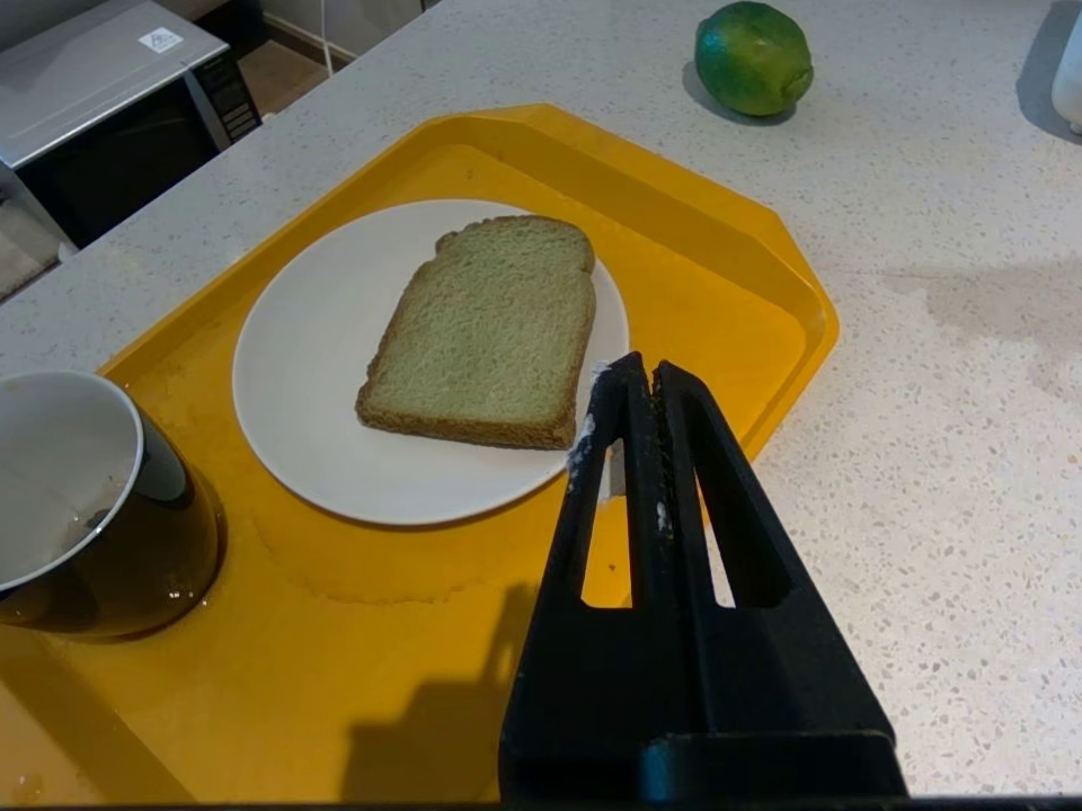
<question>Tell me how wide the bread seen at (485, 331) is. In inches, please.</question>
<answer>4.0 in</answer>
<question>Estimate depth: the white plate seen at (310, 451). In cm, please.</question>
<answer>35.0 cm</answer>
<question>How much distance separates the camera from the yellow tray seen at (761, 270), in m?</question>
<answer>0.409 m</answer>
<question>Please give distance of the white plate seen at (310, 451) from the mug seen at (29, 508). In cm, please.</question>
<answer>11.2 cm</answer>
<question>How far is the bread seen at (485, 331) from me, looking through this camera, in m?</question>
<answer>0.365 m</answer>
